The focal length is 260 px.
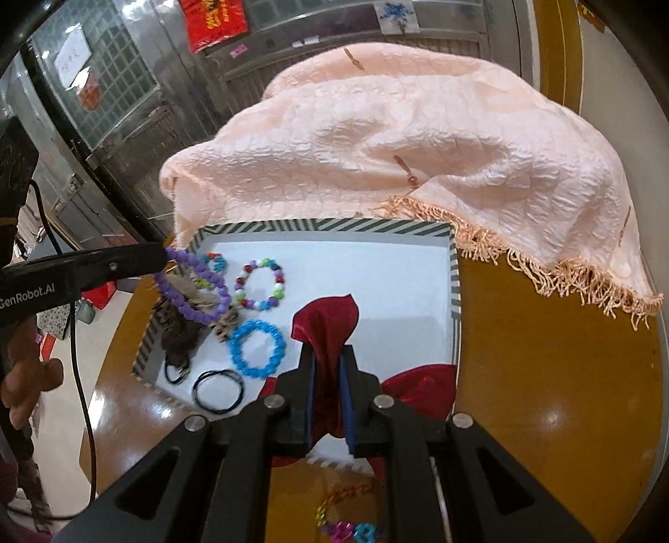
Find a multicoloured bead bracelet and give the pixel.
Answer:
(260,284)

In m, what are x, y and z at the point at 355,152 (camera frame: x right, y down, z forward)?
(0.041, -0.170, 0.295)

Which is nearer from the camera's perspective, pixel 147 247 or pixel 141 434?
pixel 147 247

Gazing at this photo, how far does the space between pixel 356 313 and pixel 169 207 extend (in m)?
1.185

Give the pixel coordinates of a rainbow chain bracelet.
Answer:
[345,526]

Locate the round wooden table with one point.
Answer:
(544, 376)

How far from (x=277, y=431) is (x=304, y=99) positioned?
43.7cm

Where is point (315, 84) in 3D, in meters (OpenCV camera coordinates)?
(-0.014, -0.339, 0.333)

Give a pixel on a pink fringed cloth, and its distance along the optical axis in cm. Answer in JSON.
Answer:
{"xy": [410, 138], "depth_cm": 24.0}

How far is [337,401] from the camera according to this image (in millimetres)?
104

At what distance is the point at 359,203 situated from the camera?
1.073 ft

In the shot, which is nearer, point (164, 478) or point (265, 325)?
point (164, 478)

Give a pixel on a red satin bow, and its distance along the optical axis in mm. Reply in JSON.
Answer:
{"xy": [330, 322], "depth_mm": 117}

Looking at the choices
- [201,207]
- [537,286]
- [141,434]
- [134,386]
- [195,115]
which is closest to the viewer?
[537,286]

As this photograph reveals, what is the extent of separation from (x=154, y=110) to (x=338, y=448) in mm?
950

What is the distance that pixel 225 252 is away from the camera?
0.340 meters

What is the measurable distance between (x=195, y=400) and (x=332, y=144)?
336mm

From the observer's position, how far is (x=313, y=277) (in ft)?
0.905

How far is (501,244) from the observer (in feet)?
0.770

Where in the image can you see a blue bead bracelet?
[257,349]

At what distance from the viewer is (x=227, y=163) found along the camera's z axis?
31.8 cm

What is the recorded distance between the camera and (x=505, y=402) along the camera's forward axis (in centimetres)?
15.8

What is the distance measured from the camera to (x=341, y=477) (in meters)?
0.165
